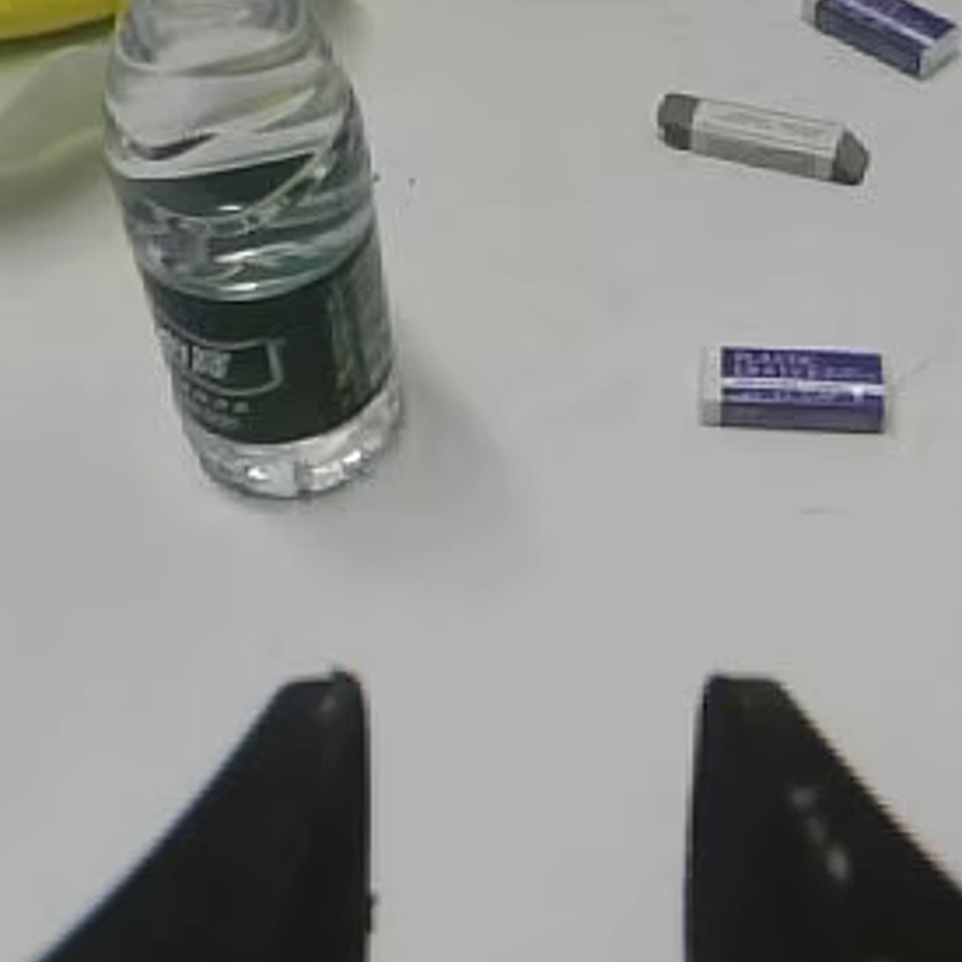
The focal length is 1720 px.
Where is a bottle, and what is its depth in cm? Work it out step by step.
Position in the image: (253, 229)
Endpoints: (114, 188), (364, 138)
Span in the image = √((364 - 114)² + (188 - 138)²) = 255 px
True span ≈ 5.4 cm
Depth = focal length · true span / span in the image = 1720 · 5.4 / 255 = 36.4 cm
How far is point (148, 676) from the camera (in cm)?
40.6
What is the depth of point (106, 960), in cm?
8.2
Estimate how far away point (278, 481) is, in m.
0.431
